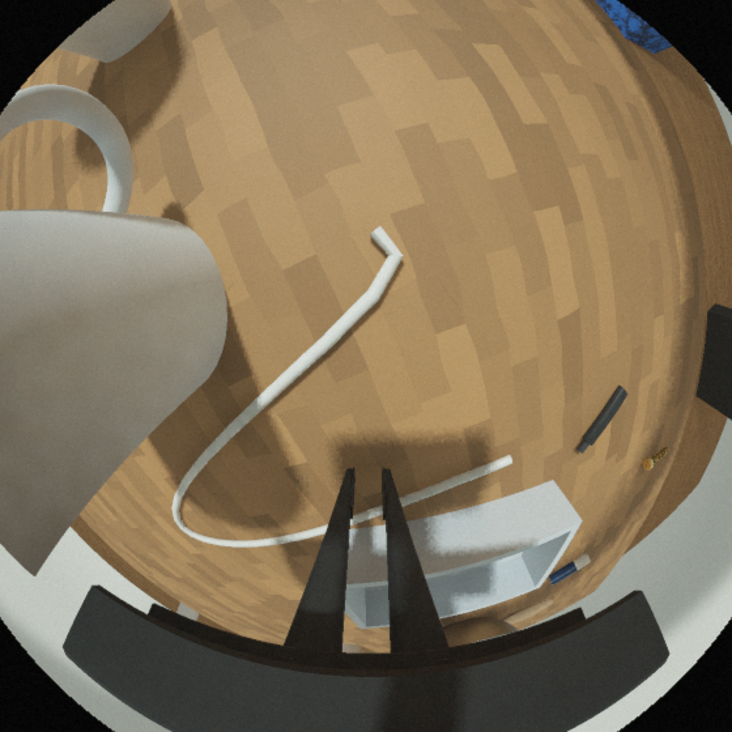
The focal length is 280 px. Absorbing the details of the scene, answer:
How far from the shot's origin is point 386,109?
0.067 meters

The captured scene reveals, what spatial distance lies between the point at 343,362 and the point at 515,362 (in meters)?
0.071

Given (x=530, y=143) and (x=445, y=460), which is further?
(x=445, y=460)

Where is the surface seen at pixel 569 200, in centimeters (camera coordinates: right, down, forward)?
(8.4, -6.9, 7.8)

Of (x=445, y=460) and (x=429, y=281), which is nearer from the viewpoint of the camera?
(x=429, y=281)

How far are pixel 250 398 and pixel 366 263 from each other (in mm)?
69

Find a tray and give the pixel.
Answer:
(464, 550)

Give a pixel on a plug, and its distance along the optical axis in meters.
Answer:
(603, 418), 0.111 meters

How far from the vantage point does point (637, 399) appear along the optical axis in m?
0.115

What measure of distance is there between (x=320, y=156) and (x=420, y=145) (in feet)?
0.113

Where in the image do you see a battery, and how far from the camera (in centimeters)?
(569,569), 18.4 centimeters

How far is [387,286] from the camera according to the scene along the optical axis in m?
0.092

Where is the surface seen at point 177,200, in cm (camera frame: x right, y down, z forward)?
(-7.3, -6.4, 7.5)

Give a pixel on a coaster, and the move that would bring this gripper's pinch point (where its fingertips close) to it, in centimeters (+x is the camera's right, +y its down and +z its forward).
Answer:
(526, 609), offset (23.3, 30.9, 12.5)

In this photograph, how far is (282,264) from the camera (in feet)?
0.288

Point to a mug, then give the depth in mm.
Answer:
[105, 336], 36 mm

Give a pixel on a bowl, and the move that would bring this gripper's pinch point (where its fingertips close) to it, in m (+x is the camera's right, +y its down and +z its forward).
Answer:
(476, 630), offset (0.125, 0.255, 0.077)

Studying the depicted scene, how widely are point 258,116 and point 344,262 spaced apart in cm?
6.8

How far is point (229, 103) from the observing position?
6.2 centimetres

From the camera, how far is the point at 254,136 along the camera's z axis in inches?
2.72

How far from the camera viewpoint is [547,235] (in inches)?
3.32

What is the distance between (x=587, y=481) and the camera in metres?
0.137
